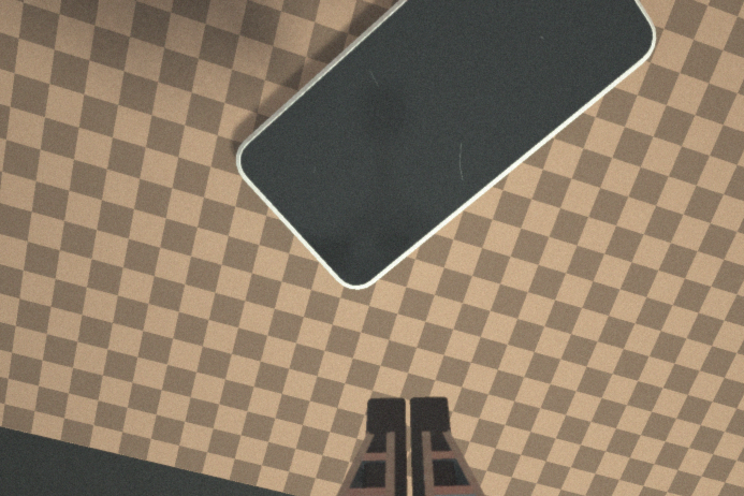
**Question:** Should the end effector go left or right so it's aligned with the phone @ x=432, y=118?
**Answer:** right

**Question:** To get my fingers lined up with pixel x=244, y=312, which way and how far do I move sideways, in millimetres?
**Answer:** left 66

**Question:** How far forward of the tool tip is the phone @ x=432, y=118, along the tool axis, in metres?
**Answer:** 0.105

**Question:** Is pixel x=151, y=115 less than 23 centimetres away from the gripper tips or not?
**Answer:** Yes.

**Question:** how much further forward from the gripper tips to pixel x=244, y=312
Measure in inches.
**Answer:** 3.4

